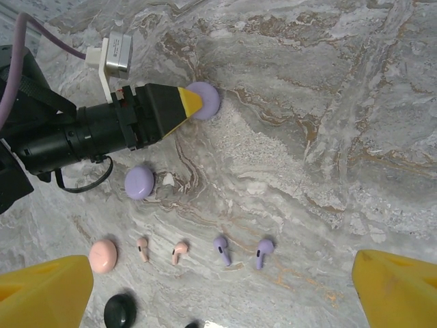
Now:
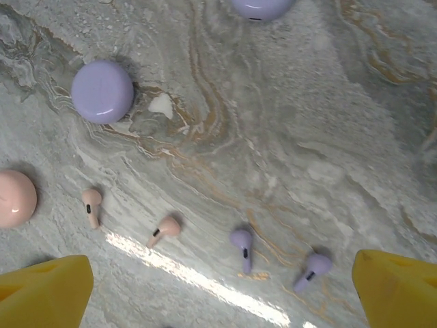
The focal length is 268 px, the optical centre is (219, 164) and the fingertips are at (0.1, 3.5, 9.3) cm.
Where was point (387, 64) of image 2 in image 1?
[271, 116]
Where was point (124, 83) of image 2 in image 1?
[147, 173]
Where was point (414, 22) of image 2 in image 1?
[277, 91]
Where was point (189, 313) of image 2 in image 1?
[204, 305]
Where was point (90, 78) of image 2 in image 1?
[131, 177]
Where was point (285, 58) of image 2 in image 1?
[220, 133]
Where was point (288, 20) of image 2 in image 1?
[218, 114]
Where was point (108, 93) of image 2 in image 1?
[140, 181]
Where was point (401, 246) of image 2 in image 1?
[314, 219]
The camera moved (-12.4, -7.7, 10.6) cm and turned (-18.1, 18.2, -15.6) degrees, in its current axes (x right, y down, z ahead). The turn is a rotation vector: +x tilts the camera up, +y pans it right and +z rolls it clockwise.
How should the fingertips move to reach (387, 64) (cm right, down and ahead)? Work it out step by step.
Same point in image 1: (271, 116)
Lens distortion: small
Corrected for the turn = (271, 116) rotated by (18.1, -18.2, 15.6) degrees = (211, 28)
Parallax in x = 211 − 387 = -176 px
Pixels from centre = 211 − 219 = -8 px
Depth = (focal length × move right − pixels from centre × move ahead) / parallax = (268 × (-12.4) − (-8) × 10.6) / (-176) = (-3323.2 − (-84.8)) / (-176) = -3238.4 / (-176) = 18.4 cm
Right of the camera ≈ 11.7 cm
Down from the camera ≈ -6.9 cm
Offset = (right, down, depth) − fingertips = (11.7, -6.9, 18.4) − (0.1, 3.5, 9.3) = (11.6, -10.4, 9.1) cm
Would the fingertips close on that exact spot? no
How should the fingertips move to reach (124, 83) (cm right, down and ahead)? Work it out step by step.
Same point in image 1: (147, 173)
Lens distortion: small
Corrected for the turn = (147, 173) rotated by (18.1, -18.2, 15.6) degrees = (49, 43)
Parallax in x = 49 − 124 = -75 px
Pixels from centre = 49 − 219 = -170 px
Depth = (focal length × move right − pixels from centre × move ahead) / parallax = (268 × (-12.4) − (-170) × 10.6) / (-75) = (-3323.2 − (-1802)) / (-75) = -1521.2 / (-75) = 20.3 cm
Right of the camera = (x − centre x) × depth / focal length = (124 − 219) × 20.3 / 268 = -7.2 cm
Down from the camera = (y − centre y) × depth / focal length = (83 − 164) × 20.3 / 268 = -6.1 cm
Offset = (right, down, depth) − fingertips = (-7.2, -6.1, 20.3) − (0.1, 3.5, 9.3) = (-7.3, -9.6, 11.0) cm
Would the fingertips close on that exact spot? no
